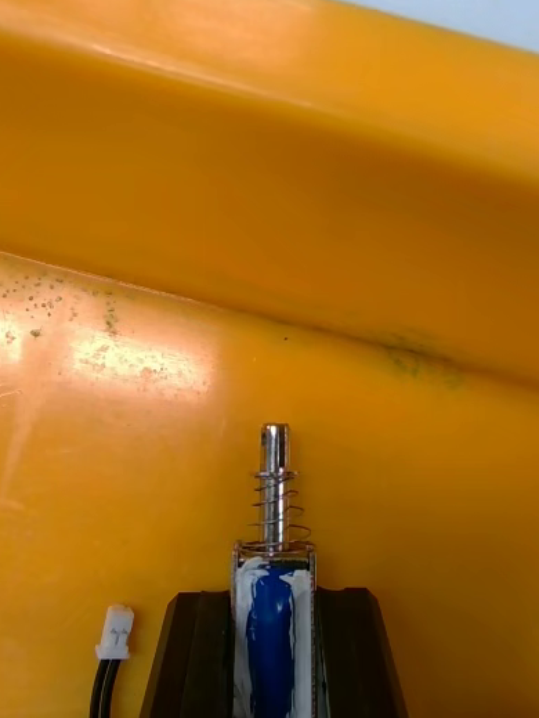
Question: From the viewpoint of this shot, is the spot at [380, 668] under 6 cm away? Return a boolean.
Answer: False

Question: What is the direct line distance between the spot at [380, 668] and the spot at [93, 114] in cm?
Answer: Around 8.6 cm

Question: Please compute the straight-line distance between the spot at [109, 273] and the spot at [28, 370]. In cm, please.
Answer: Around 2.6 cm

